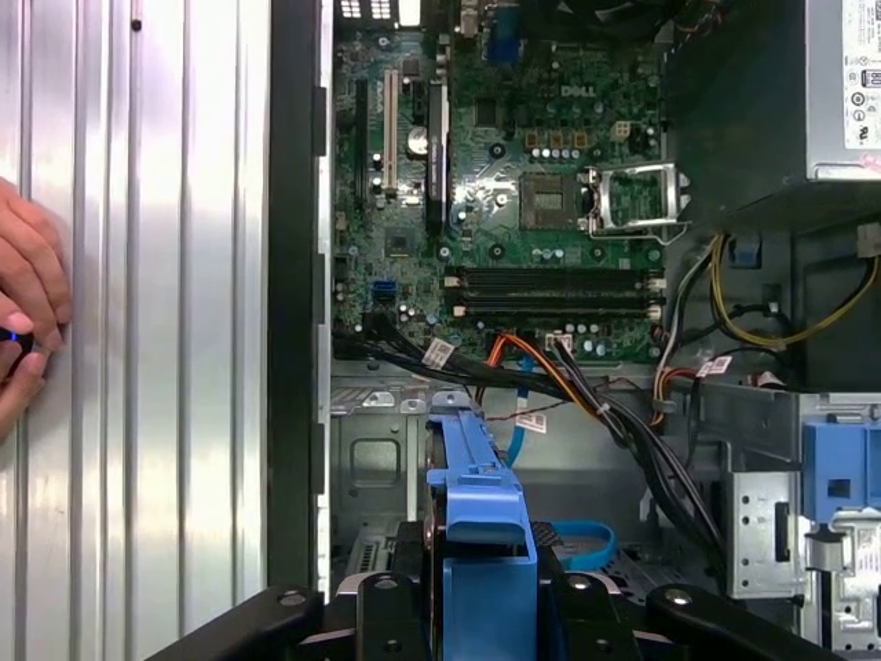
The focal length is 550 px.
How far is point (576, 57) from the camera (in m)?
0.406
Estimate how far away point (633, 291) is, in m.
0.398
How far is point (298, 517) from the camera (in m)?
0.238
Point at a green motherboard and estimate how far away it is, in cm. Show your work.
Location: (552, 113)
Endpoints: (492, 339), (503, 63)
Apparent size = √((503 - 492)² + (339 - 63)²) = 276 px
Real size ≈ 20.6 cm
Depth = focal length · real size / apparent size = 550 · 20.6 / 276 = 41.1 cm
